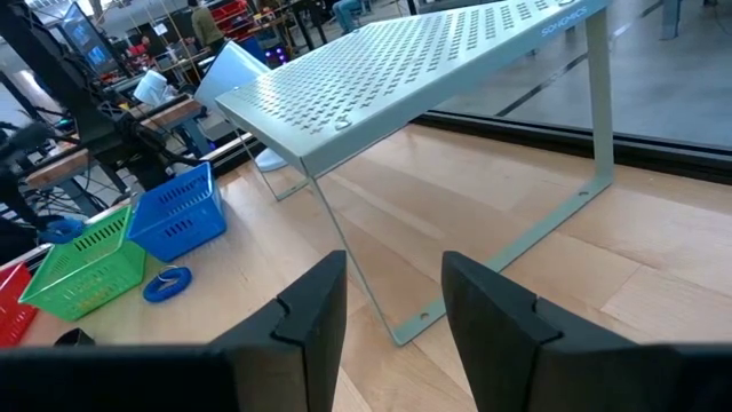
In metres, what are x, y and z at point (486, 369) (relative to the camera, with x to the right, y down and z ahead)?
(0.026, 0.035, 0.078)

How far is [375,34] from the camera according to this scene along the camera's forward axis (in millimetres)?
397

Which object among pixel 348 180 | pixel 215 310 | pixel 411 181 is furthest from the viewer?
pixel 348 180

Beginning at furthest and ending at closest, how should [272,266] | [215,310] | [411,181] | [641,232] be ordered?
1. [411,181]
2. [272,266]
3. [215,310]
4. [641,232]

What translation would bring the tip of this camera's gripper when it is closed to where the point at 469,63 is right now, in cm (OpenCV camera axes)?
(4.7, -9.6, 9.6)

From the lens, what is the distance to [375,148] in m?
0.538

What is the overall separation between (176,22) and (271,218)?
15.512 feet

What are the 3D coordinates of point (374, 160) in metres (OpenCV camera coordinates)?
(0.013, -0.058, 0.508)

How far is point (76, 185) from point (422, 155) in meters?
1.785

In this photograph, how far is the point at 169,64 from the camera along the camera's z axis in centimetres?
428.9

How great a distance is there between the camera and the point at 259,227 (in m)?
0.468

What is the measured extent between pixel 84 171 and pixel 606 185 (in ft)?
6.130

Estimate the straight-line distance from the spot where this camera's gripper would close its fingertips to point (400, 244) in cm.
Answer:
23.6

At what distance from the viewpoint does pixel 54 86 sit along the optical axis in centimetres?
51.5

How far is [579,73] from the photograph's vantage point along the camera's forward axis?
7.636 feet

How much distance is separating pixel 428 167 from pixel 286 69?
0.655 feet

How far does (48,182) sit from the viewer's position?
1.511 m

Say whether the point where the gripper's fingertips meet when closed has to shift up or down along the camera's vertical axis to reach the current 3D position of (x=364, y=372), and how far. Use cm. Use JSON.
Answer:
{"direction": "down", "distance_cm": 9.4}

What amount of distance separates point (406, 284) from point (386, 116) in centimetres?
15.7

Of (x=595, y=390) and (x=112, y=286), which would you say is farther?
(x=112, y=286)

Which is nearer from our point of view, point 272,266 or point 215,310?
point 215,310

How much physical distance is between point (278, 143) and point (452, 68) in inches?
4.13

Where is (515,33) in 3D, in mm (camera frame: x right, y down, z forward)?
(89, -100, 218)

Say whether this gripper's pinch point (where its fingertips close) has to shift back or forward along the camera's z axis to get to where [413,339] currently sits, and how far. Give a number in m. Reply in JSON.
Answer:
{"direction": "forward", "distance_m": 0.146}

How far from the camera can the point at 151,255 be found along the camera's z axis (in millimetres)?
504

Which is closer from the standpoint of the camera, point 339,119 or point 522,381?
point 522,381

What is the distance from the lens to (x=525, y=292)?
77mm
